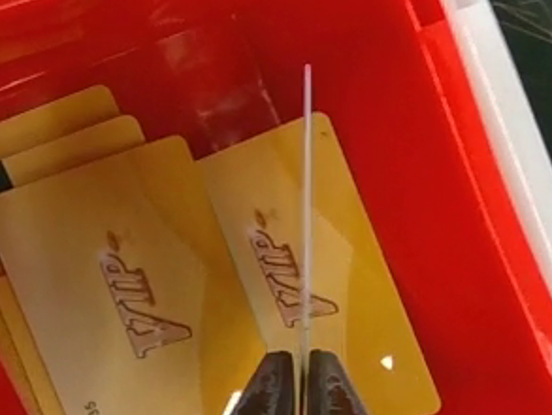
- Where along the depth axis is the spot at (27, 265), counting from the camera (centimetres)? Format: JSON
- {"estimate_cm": 20.0}
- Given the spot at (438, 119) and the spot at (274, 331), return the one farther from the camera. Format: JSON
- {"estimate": "spot at (274, 331)"}
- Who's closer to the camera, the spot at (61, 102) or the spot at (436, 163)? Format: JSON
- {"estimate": "spot at (436, 163)"}
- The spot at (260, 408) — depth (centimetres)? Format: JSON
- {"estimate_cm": 11.1}
